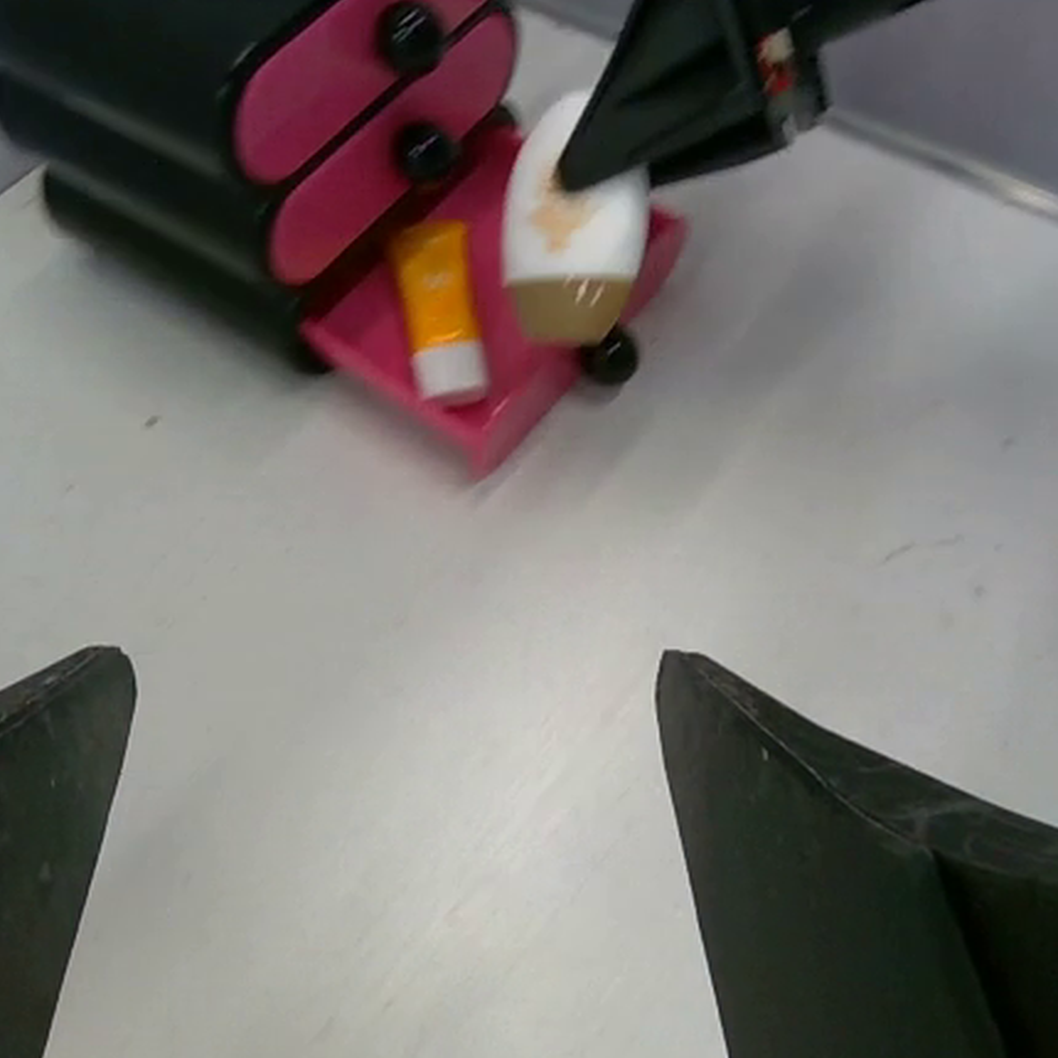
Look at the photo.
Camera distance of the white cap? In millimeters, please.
It's 471 mm away.
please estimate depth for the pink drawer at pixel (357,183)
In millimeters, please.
Around 445 mm.
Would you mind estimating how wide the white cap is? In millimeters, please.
It's about 35 mm across.
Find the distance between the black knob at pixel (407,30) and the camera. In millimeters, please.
Looks like 395 mm.
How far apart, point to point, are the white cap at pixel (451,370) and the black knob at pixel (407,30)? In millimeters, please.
Close to 148 mm.
